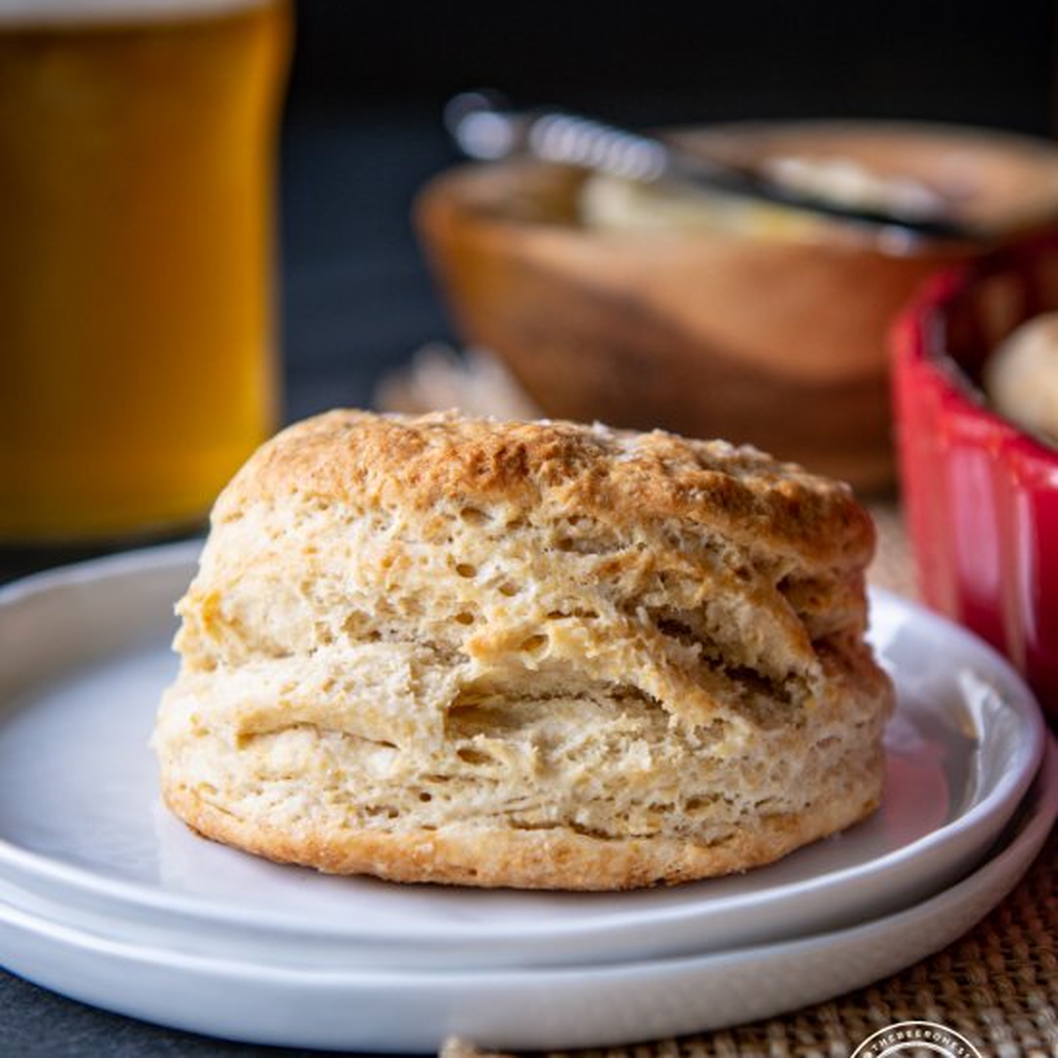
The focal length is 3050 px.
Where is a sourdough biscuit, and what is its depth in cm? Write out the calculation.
Position in the image: (524, 654)
Opposite edges: (177, 649), (881, 672)
Size in the image = √((881 − 177)² + (672 − 649)²) = 704 px
Real size ≈ 7.1 cm
Depth = focal length × real size / size in the image = 3050 × 7.1 / 704 = 30.8 cm
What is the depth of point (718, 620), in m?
0.312
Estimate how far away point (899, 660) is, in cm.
37.0
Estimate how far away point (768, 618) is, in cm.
31.1
